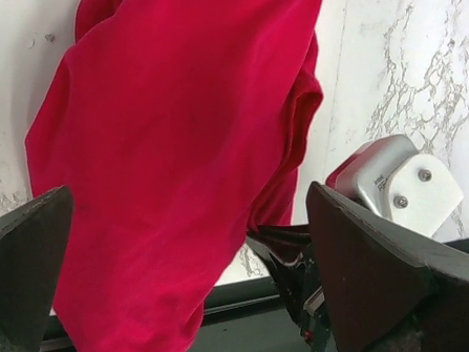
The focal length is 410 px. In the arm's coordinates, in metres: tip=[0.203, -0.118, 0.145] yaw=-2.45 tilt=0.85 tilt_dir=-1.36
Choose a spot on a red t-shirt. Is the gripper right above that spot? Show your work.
Red t-shirt: at (186, 133)
Going straight down, the gripper lands at: (114, 158)
Error right in the image ≈ 0.041 m
Error up in the image ≈ 0.012 m
Image right, in the arm's axes = (cos(yaw), sin(yaw)) = (cos(-2.45), sin(-2.45)) = (-0.770, -0.638)
Image up, in the arm's axes = (-sin(yaw), cos(yaw)) = (0.638, -0.770)
Move = error right × image right + error up × image up = 0.041 × (-0.770, -0.638) + 0.012 × (0.638, -0.770) = (-0.024, -0.035) m
Target = tip + move = (0.203, -0.118) + (-0.024, -0.035) = (0.179, -0.153) m
Distance to move = √((-0.024)² + (-0.035)²) = 0.042 m
Lined up (within 0.02 m)? 0.042 ≥ 0.02, so no
